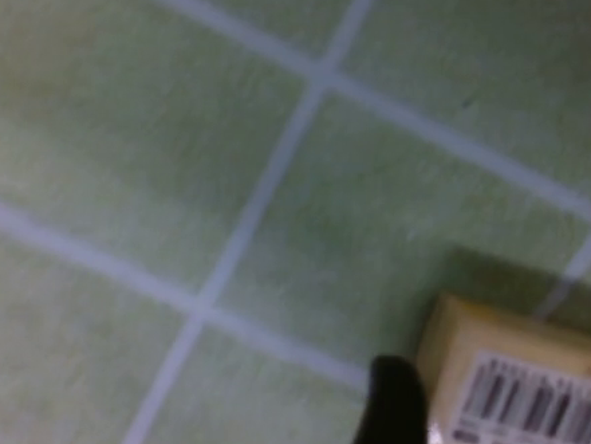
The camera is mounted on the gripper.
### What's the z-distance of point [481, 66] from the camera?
134mm

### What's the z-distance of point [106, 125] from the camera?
135mm

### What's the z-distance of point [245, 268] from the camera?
142mm

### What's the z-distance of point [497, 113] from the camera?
136mm

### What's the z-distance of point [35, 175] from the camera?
137mm

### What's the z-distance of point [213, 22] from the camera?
131mm

